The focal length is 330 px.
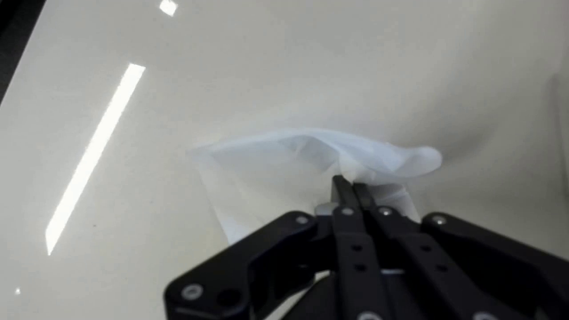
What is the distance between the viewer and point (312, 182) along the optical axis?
0.174 metres

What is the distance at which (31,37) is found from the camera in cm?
18.0

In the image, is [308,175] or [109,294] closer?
[308,175]

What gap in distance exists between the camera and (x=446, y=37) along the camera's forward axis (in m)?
0.158

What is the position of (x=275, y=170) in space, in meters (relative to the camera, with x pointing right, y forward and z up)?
(-0.006, 0.175, -0.005)

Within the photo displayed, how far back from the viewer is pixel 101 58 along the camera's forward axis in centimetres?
17.7

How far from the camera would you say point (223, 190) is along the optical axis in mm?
181

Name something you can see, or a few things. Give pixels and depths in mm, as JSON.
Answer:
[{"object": "napkin", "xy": [266, 178], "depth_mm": 177}]

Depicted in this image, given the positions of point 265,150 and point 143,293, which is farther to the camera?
point 143,293

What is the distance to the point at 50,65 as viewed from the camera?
181 mm

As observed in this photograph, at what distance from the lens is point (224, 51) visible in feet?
0.556

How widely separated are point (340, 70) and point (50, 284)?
215 mm

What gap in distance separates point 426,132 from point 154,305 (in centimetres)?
14.4

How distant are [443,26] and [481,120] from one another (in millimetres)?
50

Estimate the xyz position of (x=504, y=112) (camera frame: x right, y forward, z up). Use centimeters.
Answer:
(10.7, 16.1, 2.4)

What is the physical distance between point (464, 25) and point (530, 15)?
30 mm

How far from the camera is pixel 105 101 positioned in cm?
18.0

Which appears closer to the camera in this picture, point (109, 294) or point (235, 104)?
point (235, 104)
